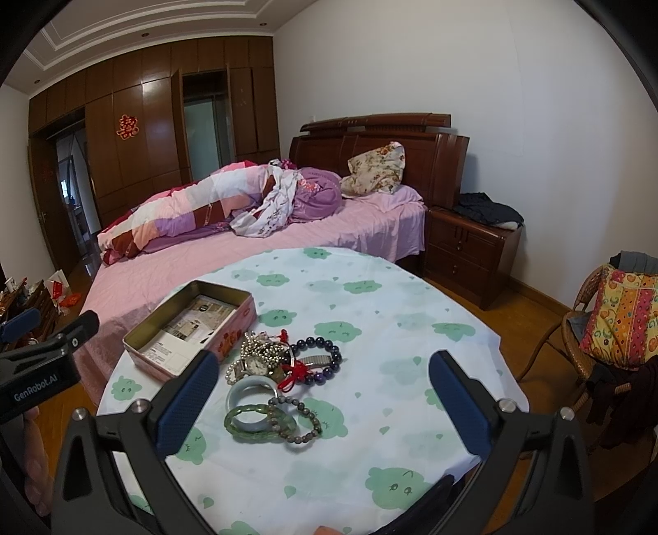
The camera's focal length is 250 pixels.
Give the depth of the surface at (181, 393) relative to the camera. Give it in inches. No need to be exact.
3 in

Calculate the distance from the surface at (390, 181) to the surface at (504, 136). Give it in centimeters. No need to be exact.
84 cm

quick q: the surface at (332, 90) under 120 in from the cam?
yes

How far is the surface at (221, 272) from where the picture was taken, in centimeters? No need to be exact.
56 cm

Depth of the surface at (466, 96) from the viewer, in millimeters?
1101 mm

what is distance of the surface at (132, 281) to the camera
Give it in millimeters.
869 mm

